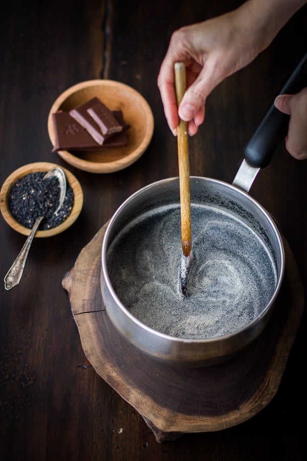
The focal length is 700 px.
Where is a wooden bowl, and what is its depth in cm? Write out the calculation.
Pixel: (113, 103)
Edges: (80, 83), (132, 162)
Size in pixels = sqrt((132 - 80)^2 + (162 - 83)^2) = 95 px
Actual size ≈ 10.7 cm
Distance from the camera = focal length * actual size / size in pixels = 700 * 10.7 / 95 = 78.8 cm
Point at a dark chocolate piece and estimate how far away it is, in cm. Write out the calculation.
Pixel: (70, 133)
Edges: (52, 118), (91, 149)
Size in pixels = sqrt((91 - 52)^2 + (149 - 118)^2) = 50 px
Actual size ≈ 5.4 cm
Distance from the camera = focal length * actual size / size in pixels = 700 * 5.4 / 50 = 75.6 cm
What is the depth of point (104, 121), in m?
0.761
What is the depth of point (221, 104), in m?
0.819
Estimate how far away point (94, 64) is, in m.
0.840
